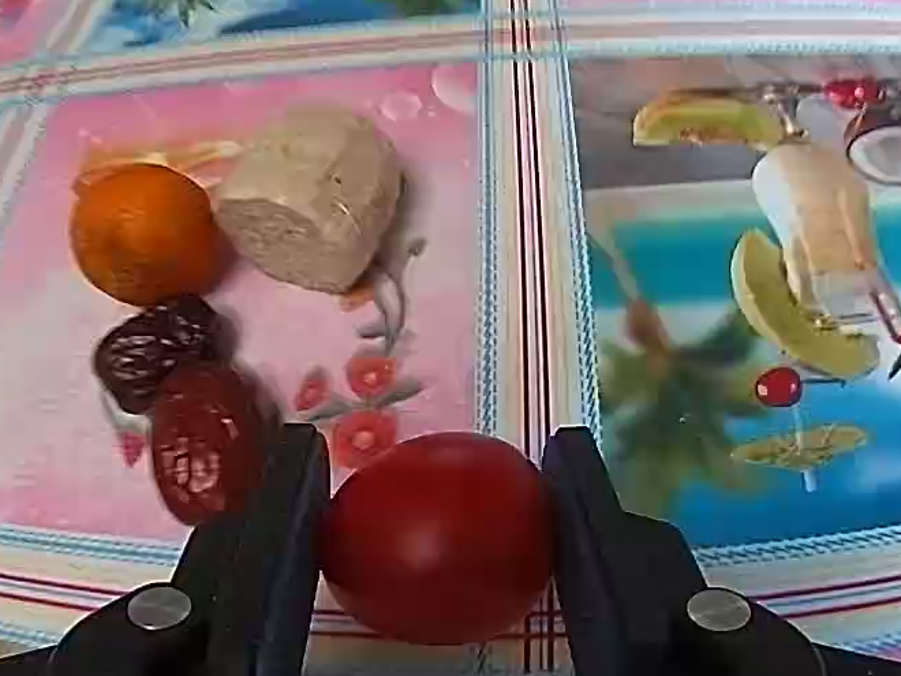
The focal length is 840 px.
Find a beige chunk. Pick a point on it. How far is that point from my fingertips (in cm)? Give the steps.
Where the fingertips would meet: pixel (434, 461), depth ~ 12.9 cm
Beige chunk: pixel (306, 202), depth ~ 15.5 cm
Ahead = object depth - fingertip depth = 15.5 - 12.9 = 2.6 cm
Right of the fingertips ~ -2.4 cm
Down from the fingertips ~ -4.2 cm
Straight-line distance = sqrt(ahead**2 + right**2 + down**2) = sqrt(2.6**2 + (-2.4)**2 + (-4.2)**2) = 5.5 cm
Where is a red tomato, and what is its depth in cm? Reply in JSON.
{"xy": [436, 548], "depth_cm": 9.9}
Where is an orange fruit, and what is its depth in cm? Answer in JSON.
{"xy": [148, 239], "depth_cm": 16.0}
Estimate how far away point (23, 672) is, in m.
0.068
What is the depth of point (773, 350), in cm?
15.2
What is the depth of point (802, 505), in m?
0.131
